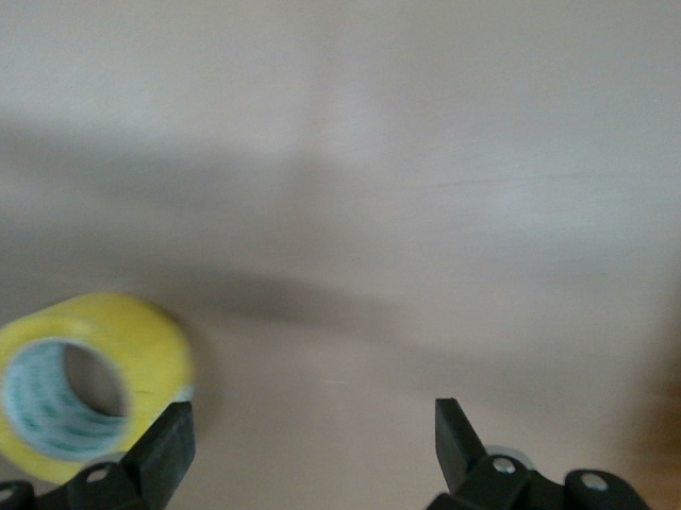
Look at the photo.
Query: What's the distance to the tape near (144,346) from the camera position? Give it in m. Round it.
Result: 0.24 metres
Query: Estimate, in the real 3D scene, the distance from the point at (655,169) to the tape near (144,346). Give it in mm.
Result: 324 millimetres
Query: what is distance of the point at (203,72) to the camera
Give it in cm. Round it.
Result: 25 centimetres
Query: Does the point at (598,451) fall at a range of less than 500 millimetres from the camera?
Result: yes
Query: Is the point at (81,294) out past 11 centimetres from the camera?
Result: yes
